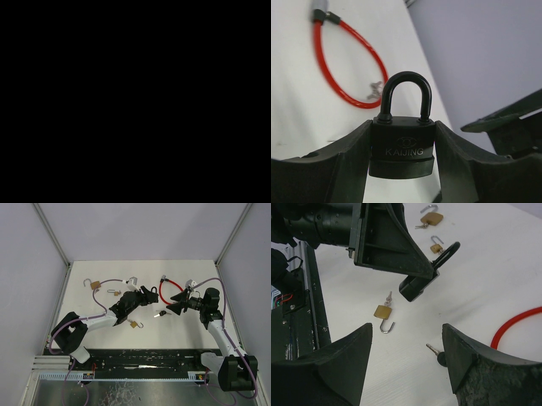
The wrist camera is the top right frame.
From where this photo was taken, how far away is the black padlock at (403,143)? 13 centimeters
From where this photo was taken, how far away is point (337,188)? 7 centimeters
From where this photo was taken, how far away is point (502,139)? 23 centimeters
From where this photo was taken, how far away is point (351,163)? 9 centimeters
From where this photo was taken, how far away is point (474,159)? 7 centimeters
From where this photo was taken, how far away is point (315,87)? 29 centimeters
